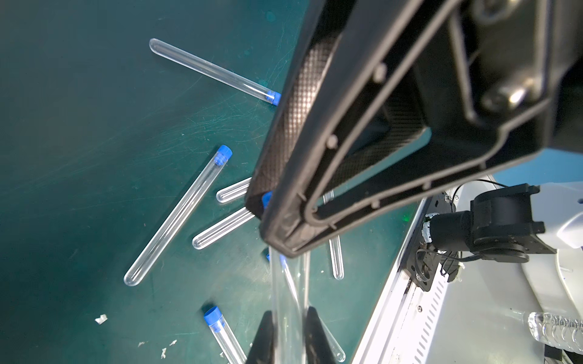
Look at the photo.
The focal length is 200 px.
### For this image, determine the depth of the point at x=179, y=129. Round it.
22 cm.

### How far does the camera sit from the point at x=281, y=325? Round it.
10 cm.

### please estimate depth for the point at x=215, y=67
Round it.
25 cm.

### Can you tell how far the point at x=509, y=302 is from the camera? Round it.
46 cm.

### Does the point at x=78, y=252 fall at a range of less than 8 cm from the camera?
No.

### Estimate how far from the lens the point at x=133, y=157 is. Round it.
20 cm.

